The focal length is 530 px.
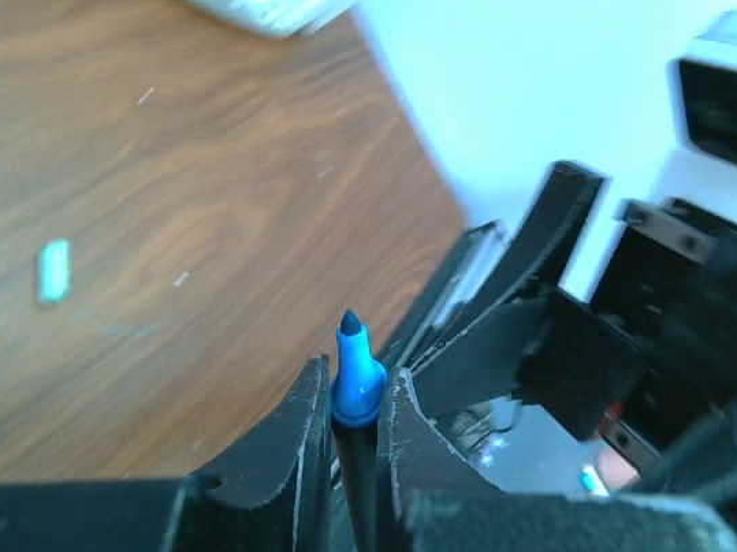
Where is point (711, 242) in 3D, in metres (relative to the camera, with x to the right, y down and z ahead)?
(0.111, -0.011, 0.167)

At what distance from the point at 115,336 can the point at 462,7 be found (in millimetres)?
580

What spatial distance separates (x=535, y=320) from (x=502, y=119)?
56.7 centimetres

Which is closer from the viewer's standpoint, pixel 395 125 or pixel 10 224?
pixel 10 224

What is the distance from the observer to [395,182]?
62.8 cm

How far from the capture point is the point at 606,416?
0.669ft

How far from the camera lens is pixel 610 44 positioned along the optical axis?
2.028ft

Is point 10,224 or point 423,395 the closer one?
point 423,395

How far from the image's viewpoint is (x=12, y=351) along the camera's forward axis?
0.932 feet

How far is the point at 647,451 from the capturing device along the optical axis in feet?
0.632

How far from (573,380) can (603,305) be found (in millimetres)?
33

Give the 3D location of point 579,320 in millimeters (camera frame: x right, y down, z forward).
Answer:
(83, 18, 207)

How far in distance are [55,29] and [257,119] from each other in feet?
0.539

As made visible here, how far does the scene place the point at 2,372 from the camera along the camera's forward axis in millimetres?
278

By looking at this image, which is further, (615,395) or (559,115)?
(559,115)

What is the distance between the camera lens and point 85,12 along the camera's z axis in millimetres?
379

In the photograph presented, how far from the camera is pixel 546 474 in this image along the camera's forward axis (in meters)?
0.683

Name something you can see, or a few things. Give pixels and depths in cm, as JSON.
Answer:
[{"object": "black marker", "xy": [354, 369], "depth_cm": 13.8}]
